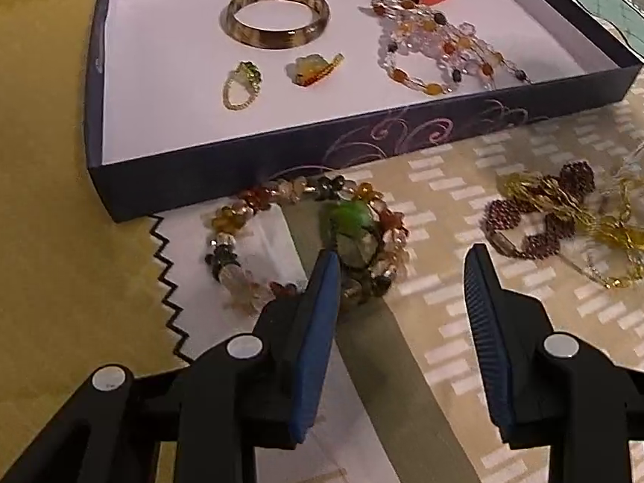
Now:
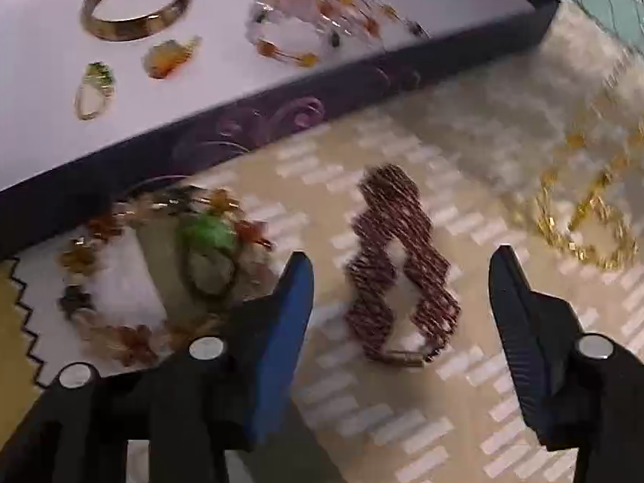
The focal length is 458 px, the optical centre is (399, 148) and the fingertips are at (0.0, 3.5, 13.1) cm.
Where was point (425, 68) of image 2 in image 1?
[530, 109]
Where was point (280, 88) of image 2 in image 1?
[410, 109]
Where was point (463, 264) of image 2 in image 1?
[567, 268]
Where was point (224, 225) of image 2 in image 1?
[369, 212]
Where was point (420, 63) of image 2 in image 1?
[525, 104]
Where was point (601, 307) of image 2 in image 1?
out of view
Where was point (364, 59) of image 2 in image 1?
[479, 95]
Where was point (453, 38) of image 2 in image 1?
[551, 86]
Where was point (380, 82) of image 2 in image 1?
[494, 114]
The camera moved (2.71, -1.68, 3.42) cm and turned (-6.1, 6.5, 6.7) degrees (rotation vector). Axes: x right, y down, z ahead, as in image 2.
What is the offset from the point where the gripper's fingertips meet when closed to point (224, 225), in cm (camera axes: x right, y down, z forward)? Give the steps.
Same point in image 1: (369, 212)
Lens distortion: too large to triangulate
Depth: about 13.7 cm
Right of the camera: about -5.6 cm
Down from the camera: about 2.5 cm
From the fingertips = (right, down, depth) - fingertips = (-5.6, 2.5, 13.7) - (0.0, 3.5, 13.1) = (-5.6, -1.0, 0.6) cm
Would closing now pinch that exact spot? no
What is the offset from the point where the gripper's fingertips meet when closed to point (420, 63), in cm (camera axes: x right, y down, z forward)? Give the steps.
Same point in image 1: (525, 104)
Lens distortion: too large to triangulate
Depth: about 19.1 cm
Right of the camera = (x - centre x) * depth / focal length = (420 - 399) * 19.1 / 458 = 0.9 cm
Down from the camera = (y - centre y) * depth / focal length = (63 - 148) * 19.1 / 458 = -3.5 cm
From the fingertips = (right, down, depth) - fingertips = (0.9, -3.5, 19.1) - (0.0, 3.5, 13.1) = (0.9, -7.0, 6.0) cm
Would closing now pinch that exact spot? no
